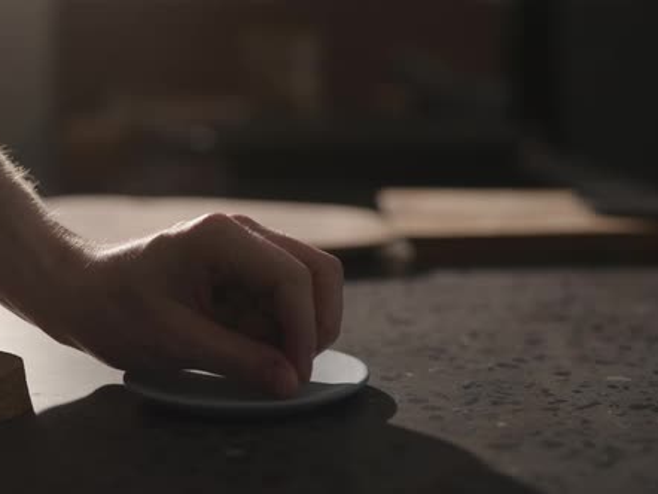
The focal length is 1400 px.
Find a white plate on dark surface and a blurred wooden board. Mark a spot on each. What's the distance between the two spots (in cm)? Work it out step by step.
White plate on dark surface: pixel (243, 401), depth ≈ 63.7 cm
Blurred wooden board: pixel (578, 228), depth ≈ 115.9 cm
Offset across the image ≈ 23.8 cm
Depth offset = 115.9 - 63.7 = 52.2 cm
Total distance = √(offset across the image² + depth offset²) = √(23.8² + 52.2²) = 57.4 cm
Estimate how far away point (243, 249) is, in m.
0.644
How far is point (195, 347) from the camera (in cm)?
64.0
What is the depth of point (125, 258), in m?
0.647
